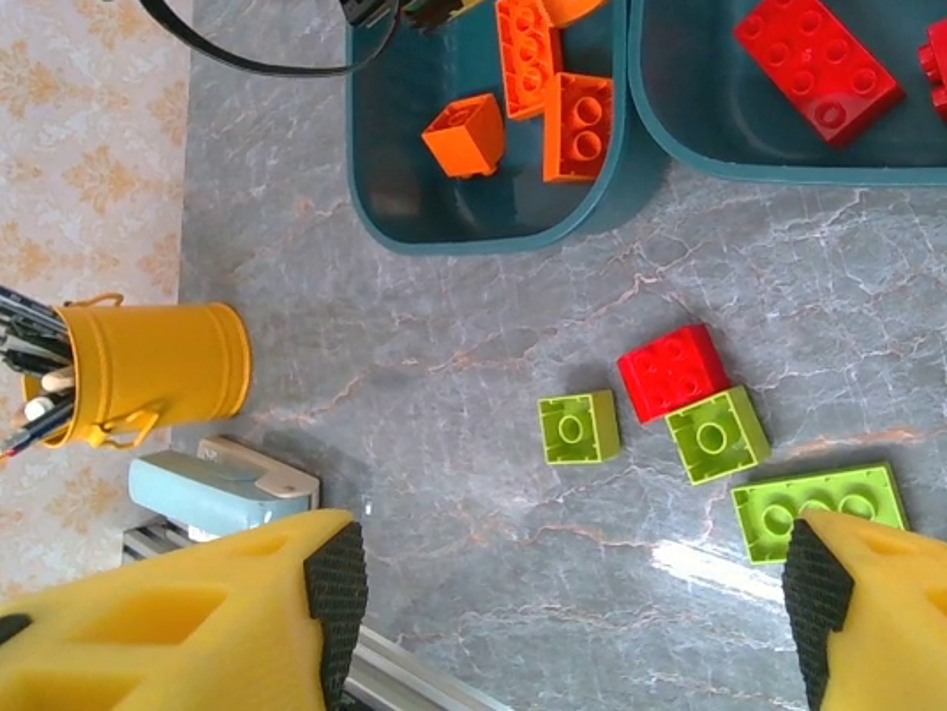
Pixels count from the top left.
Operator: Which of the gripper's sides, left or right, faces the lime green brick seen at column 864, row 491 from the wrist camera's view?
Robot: Right.
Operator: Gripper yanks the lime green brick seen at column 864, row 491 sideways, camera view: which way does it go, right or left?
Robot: Left.
